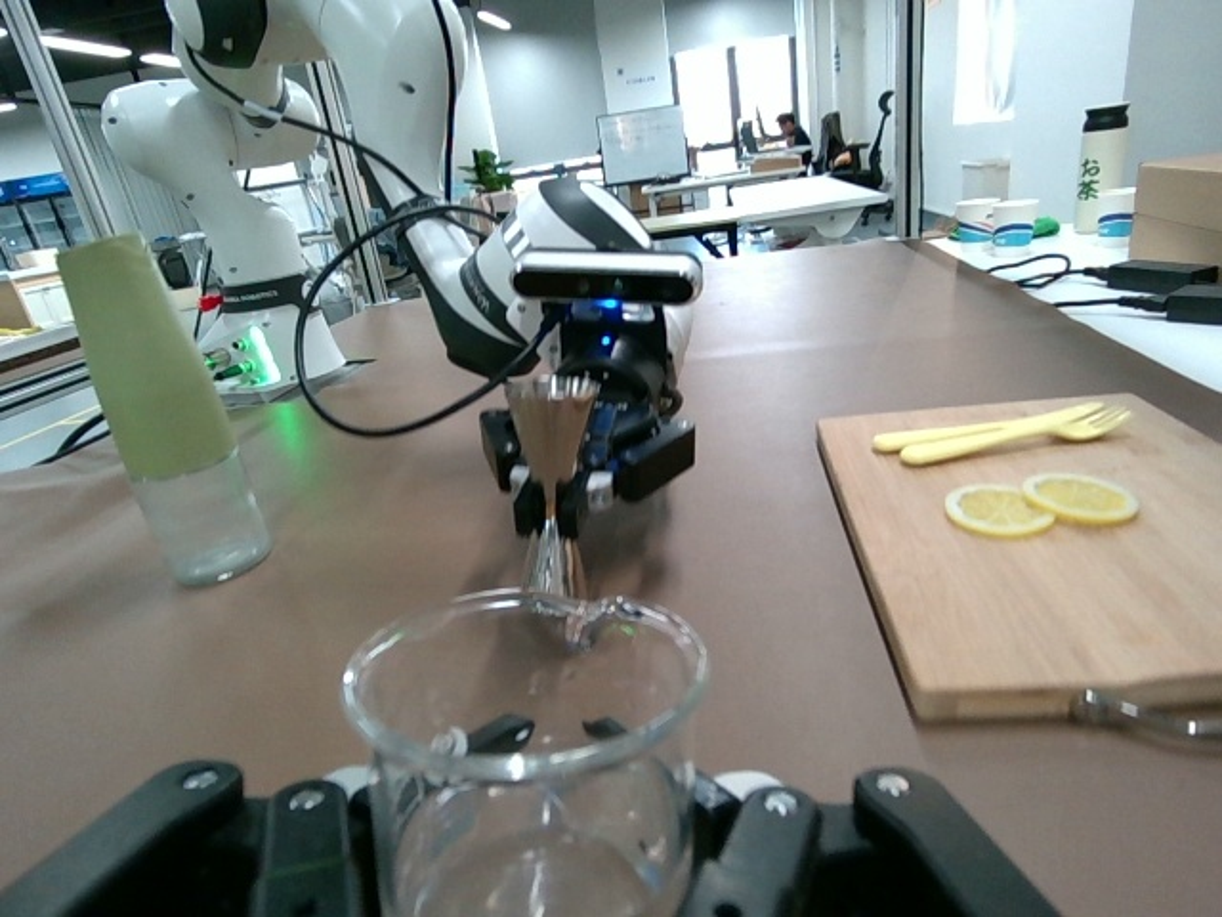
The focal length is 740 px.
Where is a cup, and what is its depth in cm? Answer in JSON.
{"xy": [520, 717], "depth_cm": 15.7}
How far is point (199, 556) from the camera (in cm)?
50.7
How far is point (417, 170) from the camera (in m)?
0.588
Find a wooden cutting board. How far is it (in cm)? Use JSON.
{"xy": [999, 625], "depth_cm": 33.4}
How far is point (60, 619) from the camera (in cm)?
49.8
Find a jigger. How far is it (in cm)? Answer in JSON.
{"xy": [548, 405], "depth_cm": 31.9}
